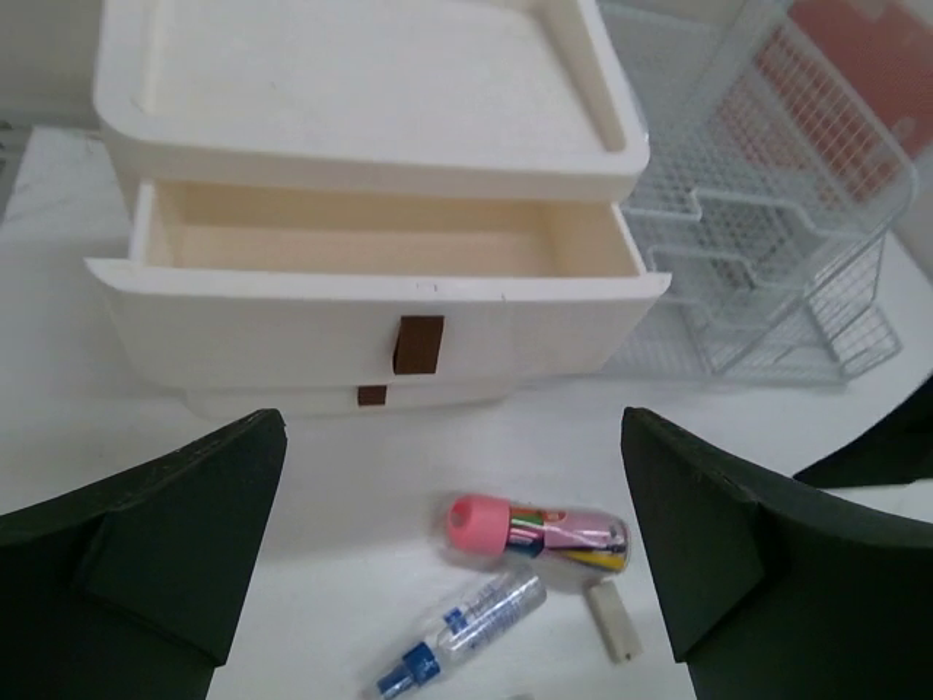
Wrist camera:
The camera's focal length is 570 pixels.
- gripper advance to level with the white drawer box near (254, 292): 80 millimeters
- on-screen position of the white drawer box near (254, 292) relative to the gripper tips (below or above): above
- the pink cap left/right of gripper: right
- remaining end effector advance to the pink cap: 85 millimeters
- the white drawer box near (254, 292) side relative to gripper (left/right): left
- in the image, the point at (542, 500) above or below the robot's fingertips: below
